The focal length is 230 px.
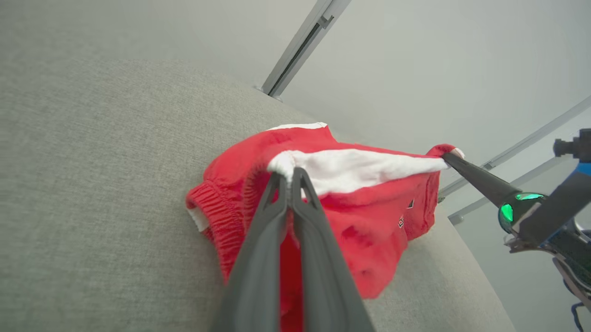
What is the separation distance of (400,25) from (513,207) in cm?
56.6

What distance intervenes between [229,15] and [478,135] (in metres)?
1.063

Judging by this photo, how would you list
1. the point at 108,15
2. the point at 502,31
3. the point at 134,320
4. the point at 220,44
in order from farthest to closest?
1. the point at 502,31
2. the point at 220,44
3. the point at 108,15
4. the point at 134,320

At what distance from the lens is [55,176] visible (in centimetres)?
12.6

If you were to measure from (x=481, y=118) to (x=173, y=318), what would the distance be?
3.752 feet

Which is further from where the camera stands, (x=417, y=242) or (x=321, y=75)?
(x=321, y=75)

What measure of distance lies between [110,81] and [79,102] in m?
0.040

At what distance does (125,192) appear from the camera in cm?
14.4

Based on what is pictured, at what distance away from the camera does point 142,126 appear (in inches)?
7.17

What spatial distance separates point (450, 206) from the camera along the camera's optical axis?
116.4cm

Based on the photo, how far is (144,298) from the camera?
11.8cm

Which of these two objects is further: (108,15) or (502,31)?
(502,31)

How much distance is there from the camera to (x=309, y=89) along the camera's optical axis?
0.709 m

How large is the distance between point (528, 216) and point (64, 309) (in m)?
0.356

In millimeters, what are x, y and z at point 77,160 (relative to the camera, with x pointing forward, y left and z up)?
(138, 138, -1)

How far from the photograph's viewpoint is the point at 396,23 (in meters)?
0.595

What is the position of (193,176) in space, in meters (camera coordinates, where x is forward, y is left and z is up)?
(0.181, 0.081, -0.014)

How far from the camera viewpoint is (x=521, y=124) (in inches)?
36.86

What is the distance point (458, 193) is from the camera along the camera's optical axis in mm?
1163

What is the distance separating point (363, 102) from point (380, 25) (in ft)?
0.785

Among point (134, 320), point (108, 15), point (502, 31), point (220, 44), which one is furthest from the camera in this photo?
point (502, 31)

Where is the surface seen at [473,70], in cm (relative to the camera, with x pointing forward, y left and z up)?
(72.3, -59.3, 29.4)
